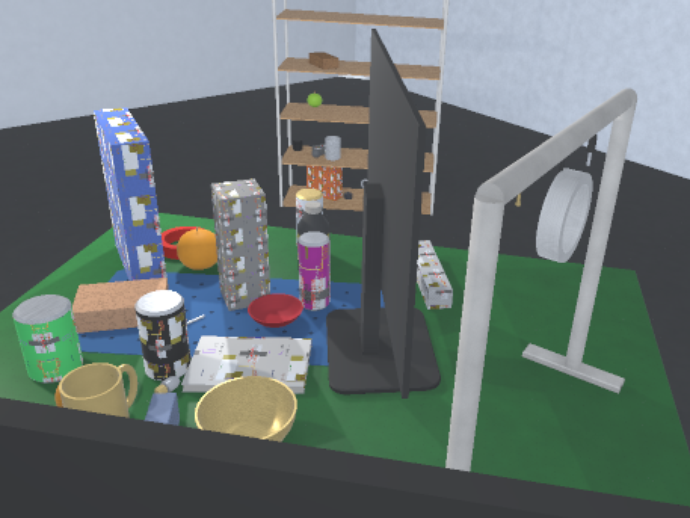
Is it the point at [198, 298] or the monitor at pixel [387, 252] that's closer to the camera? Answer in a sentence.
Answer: Depth-wise, of the point at [198, 298] and the monitor at pixel [387, 252], the nearer is the monitor at pixel [387, 252].
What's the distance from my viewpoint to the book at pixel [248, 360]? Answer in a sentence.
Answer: Seen from the camera, the book at pixel [248, 360] lies at a depth of 103.5 cm.
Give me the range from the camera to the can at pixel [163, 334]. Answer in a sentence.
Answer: Measured from the camera, the can at pixel [163, 334] is 97.1 cm away.
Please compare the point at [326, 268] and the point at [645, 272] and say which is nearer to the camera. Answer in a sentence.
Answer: Of the point at [645, 272] and the point at [326, 268], the one nearer the lens is the point at [326, 268].
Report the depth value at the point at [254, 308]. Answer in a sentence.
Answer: Looking through the camera, the point at [254, 308] is about 115.5 cm away.
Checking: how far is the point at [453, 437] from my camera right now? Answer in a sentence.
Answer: Along the camera's viewing axis, the point at [453, 437] is 63.4 cm out.
